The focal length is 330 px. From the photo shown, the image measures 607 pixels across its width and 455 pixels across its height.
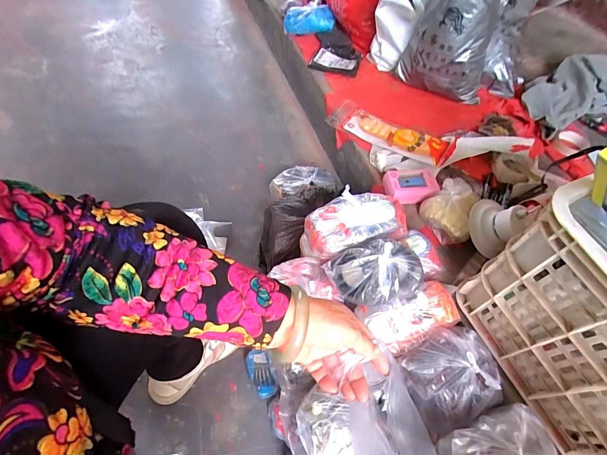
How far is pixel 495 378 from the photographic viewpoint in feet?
1.69

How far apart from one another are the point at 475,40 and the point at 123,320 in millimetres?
958

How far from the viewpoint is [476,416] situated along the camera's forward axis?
1.653 ft

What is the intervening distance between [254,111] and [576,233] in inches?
40.24

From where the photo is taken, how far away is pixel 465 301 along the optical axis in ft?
2.02

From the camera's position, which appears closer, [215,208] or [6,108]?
[215,208]

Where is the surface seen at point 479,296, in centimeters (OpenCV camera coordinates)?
(31.2, 12.2, 58.8)

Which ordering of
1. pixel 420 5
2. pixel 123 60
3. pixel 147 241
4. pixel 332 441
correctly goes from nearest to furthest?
pixel 147 241, pixel 332 441, pixel 420 5, pixel 123 60

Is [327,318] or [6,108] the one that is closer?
[327,318]

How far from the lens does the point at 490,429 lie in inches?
18.88

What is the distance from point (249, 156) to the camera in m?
1.08

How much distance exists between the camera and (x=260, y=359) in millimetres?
698

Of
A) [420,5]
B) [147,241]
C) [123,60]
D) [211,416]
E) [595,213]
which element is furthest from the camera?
[123,60]

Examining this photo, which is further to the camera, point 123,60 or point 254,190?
point 123,60

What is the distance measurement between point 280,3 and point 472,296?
124.3cm

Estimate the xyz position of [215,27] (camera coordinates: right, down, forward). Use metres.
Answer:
(-0.437, -0.993, 1.647)

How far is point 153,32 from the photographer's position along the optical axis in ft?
5.27

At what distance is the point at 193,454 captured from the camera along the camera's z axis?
64.0 centimetres

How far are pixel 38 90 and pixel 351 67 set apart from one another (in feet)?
4.11

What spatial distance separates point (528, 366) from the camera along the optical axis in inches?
20.82

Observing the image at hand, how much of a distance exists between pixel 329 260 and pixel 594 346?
38.4 cm

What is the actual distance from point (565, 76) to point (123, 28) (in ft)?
6.06

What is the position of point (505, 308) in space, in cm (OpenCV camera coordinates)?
(31.9, 12.8, 52.5)
